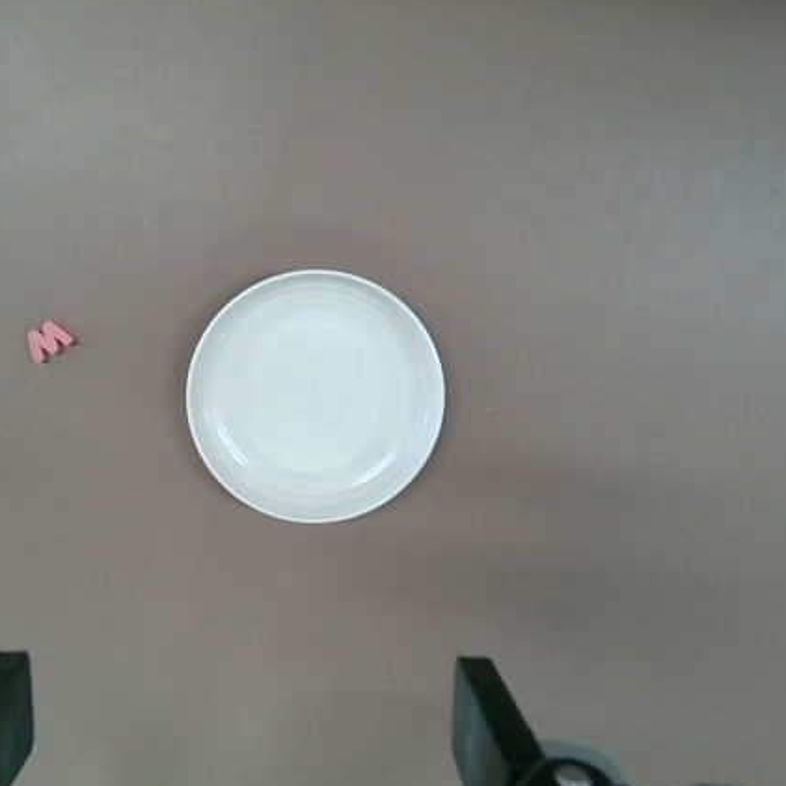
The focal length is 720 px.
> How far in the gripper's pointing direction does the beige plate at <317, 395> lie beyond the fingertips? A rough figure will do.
Along the tool axis, the beige plate at <317, 395> sits beyond the tool tip by 16 inches.
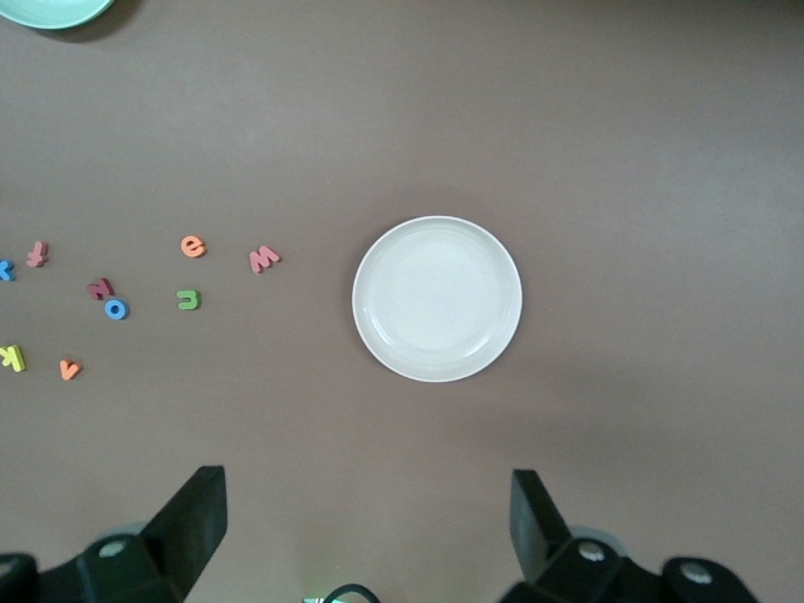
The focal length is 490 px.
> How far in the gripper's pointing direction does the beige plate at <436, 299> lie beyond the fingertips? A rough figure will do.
Along the tool axis, the beige plate at <436, 299> sits beyond the tool tip by 17 inches.
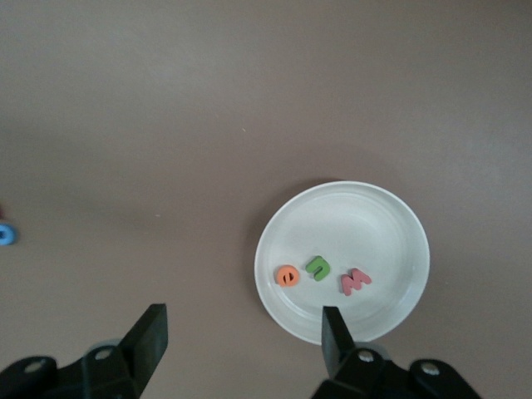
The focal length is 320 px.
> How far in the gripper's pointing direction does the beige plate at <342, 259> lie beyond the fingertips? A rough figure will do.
Along the tool axis, the beige plate at <342, 259> sits beyond the tool tip by 8 inches.
